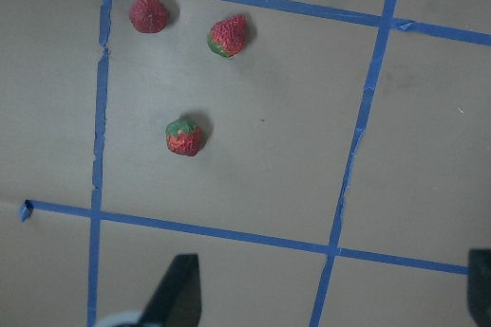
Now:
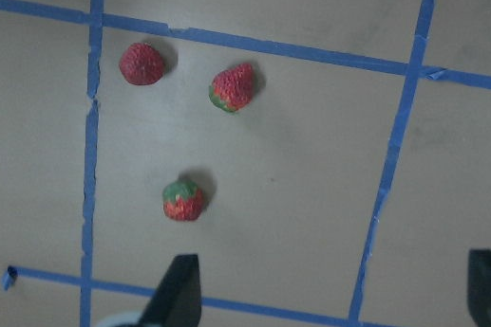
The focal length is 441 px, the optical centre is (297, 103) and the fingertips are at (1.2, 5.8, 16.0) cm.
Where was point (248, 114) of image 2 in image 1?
[241, 60]
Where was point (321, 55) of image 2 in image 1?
[305, 8]
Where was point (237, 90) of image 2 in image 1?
[232, 36]
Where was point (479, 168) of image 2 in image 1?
[442, 109]
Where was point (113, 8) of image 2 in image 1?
out of view
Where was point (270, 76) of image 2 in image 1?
[260, 26]
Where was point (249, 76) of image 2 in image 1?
[242, 25]
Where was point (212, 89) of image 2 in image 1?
[210, 36]
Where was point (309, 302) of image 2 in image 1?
[294, 231]
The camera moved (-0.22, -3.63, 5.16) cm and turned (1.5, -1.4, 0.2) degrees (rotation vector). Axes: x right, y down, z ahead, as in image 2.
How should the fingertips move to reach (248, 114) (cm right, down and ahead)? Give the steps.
Same point in image 1: (241, 60)
Lens distortion: small
Without the rotation = (241, 60) rotated by (-1.5, 1.4, -0.2) degrees = (252, 72)
Shift in y = 72 − 114 = -42 px
Pixels from centre = 72 − 103 = -31 px
Depth = (focal length × move down − pixels from centre × move ahead) ÷ shift = (441 × (-3.63) − (-31) × 5.16) ÷ (-42) = (-1600.83 − (-159.96)) ÷ (-42) = -1440.87 ÷ (-42) = 34.3 cm
Right of the camera = (x − centre x) × depth ÷ focal length = (248 − 297) × 34.3 ÷ 441 = -3.8 cm
Down from the camera = (y − centre y) × depth ÷ focal length = (114 − 103) × 34.3 ÷ 441 = 0.9 cm
From the fingertips = (right, down, depth) − fingertips = (-3.8, 0.9, 34.3) − (1.2, 5.8, 16.0) = (-5.0, -4.9, 18.3) cm
Is that point where the fingertips would close? no
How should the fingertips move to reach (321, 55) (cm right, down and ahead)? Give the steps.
Same point in image 1: (305, 8)
Lens distortion: small
Without the rotation = (305, 8) rotated by (-1.5, 1.4, -0.2) degrees = (315, 20)
Shift in y = 20 − 55 = -35 px
Pixels from centre = 20 − 103 = -83 px
Depth = (focal length × move down − pixels from centre × move ahead) ÷ shift = (441 × (-3.63) − (-83) × 5.16) ÷ (-35) = (-1600.83 − (-428.28)) ÷ (-35) = -1172.55 ÷ (-35) = 33.5 cm
Right of the camera = (x − centre x) × depth ÷ focal length = (321 − 297) × 33.5 ÷ 441 = 1.8 cm
Down from the camera = (y − centre y) × depth ÷ focal length = (55 − 103) × 33.5 ÷ 441 = -3.6 cm
From the fingertips = (right, down, depth) − fingertips = (1.8, -3.6, 33.5) − (1.2, 5.8, 16.0) = (0.6, -9.4, 17.5) cm
Is that point where the fingertips would close? no
